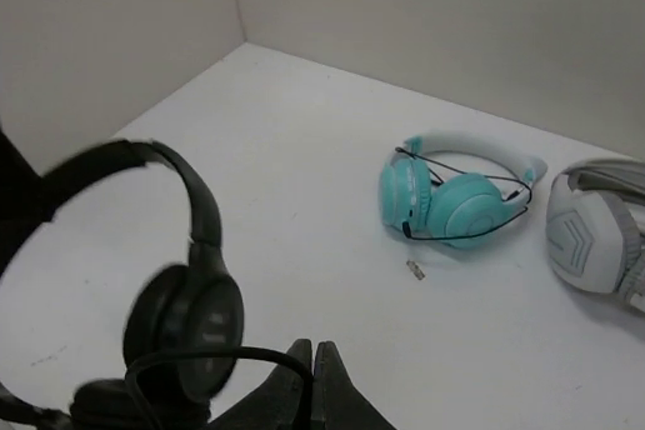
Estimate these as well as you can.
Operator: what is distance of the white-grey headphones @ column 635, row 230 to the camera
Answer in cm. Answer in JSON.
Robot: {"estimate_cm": 44.7}
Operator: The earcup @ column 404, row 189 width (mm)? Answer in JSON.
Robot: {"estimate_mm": 58}
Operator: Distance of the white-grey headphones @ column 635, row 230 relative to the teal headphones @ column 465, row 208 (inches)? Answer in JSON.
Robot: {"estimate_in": 6.2}
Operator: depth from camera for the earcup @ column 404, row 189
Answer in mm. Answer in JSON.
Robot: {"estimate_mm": 538}
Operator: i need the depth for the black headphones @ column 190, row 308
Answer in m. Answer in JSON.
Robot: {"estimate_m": 0.234}
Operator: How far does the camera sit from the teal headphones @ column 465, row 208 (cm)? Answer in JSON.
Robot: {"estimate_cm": 51.4}
